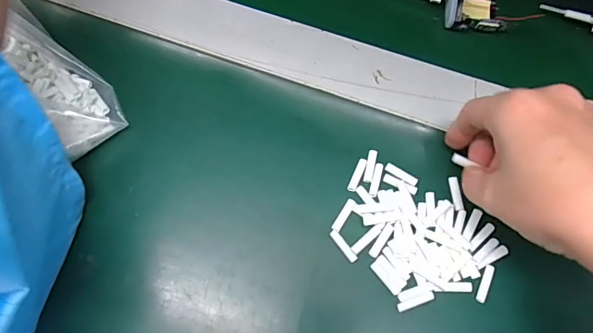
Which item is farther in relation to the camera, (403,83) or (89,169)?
(403,83)

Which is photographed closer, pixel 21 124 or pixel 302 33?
pixel 21 124

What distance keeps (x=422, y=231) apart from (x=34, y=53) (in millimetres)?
292

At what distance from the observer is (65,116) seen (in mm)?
291

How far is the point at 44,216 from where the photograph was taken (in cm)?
22.7

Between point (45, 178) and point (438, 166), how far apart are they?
237 millimetres

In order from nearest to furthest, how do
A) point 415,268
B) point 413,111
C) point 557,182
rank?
point 557,182 → point 415,268 → point 413,111

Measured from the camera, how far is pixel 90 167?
28.6cm

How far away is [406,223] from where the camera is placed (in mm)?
275

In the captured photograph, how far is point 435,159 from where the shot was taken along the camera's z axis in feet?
0.961

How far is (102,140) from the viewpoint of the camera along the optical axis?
0.953 ft

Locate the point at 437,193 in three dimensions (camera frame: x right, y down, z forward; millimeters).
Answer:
(92, 17, 284)

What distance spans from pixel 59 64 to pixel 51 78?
16 millimetres

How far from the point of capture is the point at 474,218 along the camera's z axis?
28.1 cm

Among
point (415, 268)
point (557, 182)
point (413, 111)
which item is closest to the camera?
point (557, 182)

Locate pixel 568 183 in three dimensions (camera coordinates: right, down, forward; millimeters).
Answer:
(116, 7, 186)

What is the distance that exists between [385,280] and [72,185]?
19.5 centimetres

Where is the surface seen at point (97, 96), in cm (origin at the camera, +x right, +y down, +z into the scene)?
(-13.6, -4.8, 29.7)

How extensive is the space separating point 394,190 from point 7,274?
0.697ft

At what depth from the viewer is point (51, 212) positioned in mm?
235

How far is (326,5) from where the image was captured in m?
0.526

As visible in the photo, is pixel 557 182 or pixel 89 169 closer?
pixel 557 182

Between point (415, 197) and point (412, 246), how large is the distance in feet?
0.108
